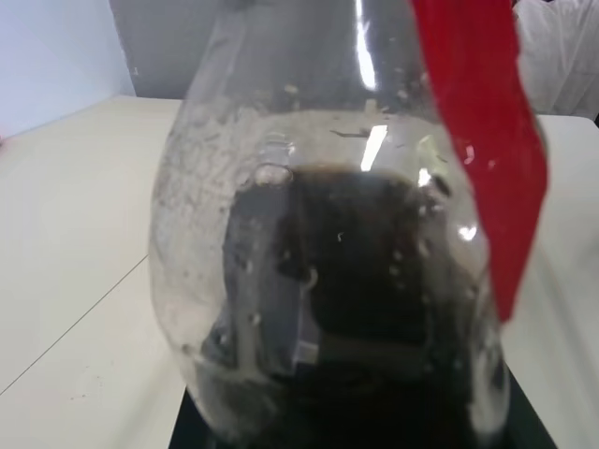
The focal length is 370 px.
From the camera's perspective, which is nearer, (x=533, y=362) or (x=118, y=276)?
(x=533, y=362)

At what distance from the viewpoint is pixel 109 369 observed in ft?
0.778

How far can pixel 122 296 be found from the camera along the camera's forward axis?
0.293m

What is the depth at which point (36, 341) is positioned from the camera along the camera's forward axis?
261mm

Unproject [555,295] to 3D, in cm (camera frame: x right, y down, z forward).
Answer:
(18.0, 4.8, 25.8)

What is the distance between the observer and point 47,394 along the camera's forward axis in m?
0.225

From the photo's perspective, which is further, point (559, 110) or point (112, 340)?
point (559, 110)

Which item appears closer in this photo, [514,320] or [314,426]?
[314,426]

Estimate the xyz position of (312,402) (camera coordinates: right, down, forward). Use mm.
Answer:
(2, 30, 63)

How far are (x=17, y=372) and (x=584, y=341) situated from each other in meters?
0.364

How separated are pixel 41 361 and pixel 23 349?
0.075 feet

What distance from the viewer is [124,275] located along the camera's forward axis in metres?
0.315

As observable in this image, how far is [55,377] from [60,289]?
95 mm

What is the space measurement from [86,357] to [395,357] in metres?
0.245

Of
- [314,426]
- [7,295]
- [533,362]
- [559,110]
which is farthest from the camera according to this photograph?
[559,110]

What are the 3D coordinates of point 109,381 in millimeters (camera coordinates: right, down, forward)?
(-119, 97, 229)

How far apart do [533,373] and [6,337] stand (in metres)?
0.354

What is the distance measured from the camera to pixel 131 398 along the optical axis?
0.718ft

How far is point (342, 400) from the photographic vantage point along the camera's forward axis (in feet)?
0.207

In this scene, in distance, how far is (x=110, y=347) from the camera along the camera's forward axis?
25.1 cm

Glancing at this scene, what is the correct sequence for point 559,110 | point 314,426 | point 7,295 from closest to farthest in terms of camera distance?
point 314,426
point 7,295
point 559,110

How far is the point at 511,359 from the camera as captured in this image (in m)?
0.221

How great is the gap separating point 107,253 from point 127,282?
0.056m
